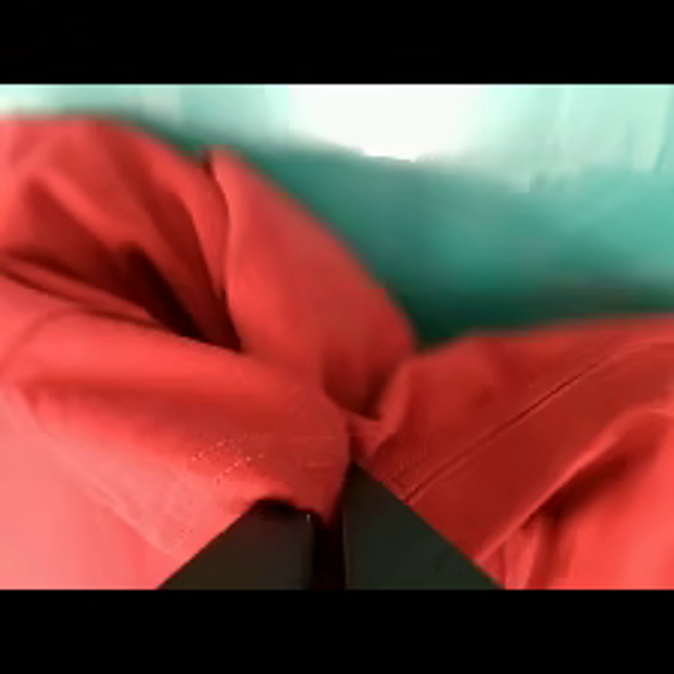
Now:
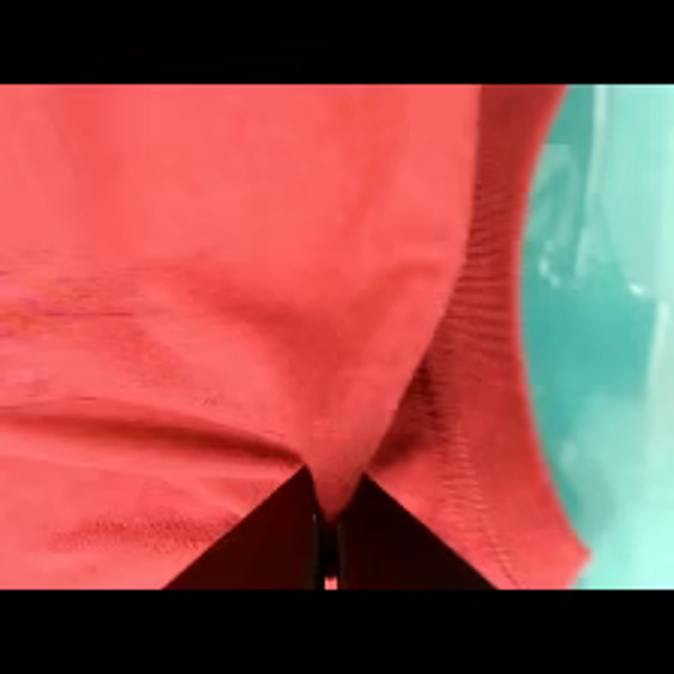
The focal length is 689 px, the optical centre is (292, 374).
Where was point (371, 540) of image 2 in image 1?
on the gripper
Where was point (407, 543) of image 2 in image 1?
on the gripper
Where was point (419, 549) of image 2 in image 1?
on the gripper
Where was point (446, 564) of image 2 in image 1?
on the gripper
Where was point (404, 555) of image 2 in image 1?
on the gripper
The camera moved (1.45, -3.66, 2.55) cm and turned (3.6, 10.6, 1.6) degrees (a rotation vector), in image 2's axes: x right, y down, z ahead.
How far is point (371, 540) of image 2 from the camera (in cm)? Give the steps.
Match in image 1: it moves with the camera, so can't triangulate
Depth ≈ 11.9 cm
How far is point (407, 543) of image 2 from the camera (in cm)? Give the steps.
Match in image 1: it moves with the camera, so can't triangulate
Depth ≈ 11.7 cm
